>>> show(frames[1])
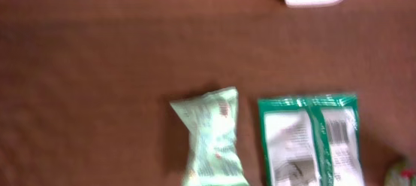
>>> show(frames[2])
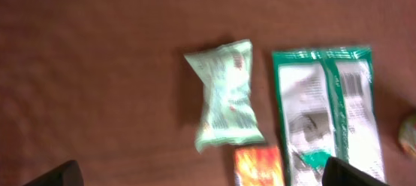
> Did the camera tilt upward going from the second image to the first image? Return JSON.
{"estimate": "yes"}
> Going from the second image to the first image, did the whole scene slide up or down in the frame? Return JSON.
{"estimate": "down"}
